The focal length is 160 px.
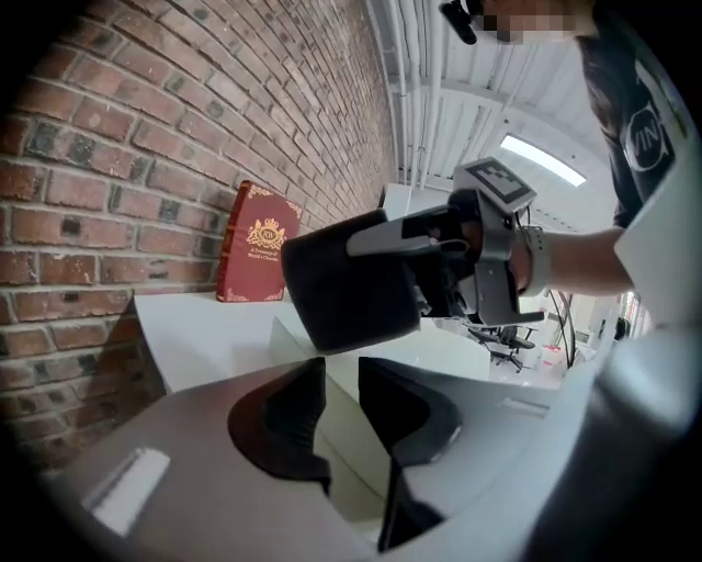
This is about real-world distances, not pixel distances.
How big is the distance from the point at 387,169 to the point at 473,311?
219.8 centimetres

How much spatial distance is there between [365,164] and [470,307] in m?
1.30

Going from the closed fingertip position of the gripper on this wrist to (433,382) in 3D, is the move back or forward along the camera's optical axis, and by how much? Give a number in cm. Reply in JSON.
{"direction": "back", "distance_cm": 4.5}

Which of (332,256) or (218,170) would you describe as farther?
(218,170)

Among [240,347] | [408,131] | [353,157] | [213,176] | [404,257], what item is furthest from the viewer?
[408,131]

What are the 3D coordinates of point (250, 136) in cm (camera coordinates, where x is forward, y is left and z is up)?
(30.5, 24.6, 35.9)

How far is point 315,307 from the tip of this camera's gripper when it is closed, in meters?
0.07

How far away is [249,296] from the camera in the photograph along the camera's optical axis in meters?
0.37

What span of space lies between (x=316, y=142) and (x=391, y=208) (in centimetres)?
135.4

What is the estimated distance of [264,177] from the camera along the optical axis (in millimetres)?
401

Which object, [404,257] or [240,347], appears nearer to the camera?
[404,257]

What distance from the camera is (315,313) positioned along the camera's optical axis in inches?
6.44

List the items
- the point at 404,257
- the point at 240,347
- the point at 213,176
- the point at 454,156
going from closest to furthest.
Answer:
the point at 404,257 < the point at 240,347 < the point at 213,176 < the point at 454,156

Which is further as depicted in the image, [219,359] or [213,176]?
[213,176]

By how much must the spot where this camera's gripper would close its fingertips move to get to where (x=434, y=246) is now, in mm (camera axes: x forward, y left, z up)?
(14, -63, 79)

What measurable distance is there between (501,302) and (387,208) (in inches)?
72.93

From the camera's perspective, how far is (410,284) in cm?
14.2

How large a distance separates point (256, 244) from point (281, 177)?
0.26 meters

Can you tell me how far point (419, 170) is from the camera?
7.442 feet

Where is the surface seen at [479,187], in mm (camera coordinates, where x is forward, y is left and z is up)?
(104, -108, 75)

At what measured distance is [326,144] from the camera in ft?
1.96

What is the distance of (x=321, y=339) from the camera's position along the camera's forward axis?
0.544 ft

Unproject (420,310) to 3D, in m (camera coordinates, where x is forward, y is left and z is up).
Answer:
(0.157, -0.073, -0.032)

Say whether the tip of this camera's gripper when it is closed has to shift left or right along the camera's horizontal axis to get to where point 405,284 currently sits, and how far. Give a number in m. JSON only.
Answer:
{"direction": "right", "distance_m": 0.043}

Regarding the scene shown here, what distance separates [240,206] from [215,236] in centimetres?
10.6

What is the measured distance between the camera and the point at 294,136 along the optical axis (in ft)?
1.42

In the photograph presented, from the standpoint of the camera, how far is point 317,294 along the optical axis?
0.16 m
